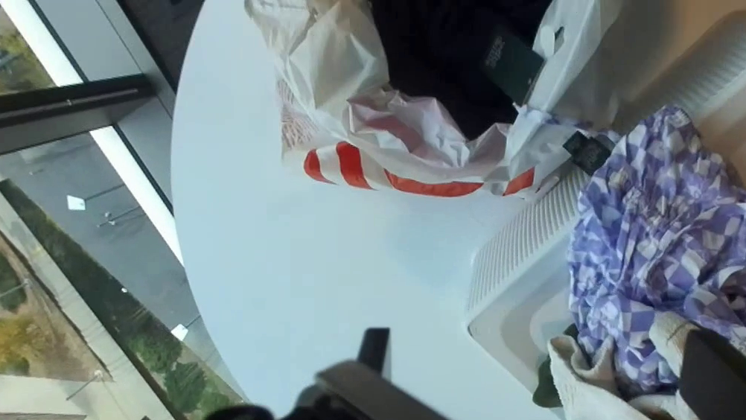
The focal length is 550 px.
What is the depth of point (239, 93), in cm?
63.7
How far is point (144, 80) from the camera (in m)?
1.45
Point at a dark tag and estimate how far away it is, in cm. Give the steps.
Position in the image: (511, 64)
Endpoints: (496, 83), (526, 44)
Apparent size = √((526 − 496)² + (83 − 44)²) = 49 px
Physical size ≈ 4.2 cm
Depth = focal length × physical size / apparent size = 550 × 4.2 / 49 = 47.1 cm
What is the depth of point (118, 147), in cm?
156.6
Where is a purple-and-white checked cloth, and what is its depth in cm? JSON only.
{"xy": [719, 258], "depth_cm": 38.8}
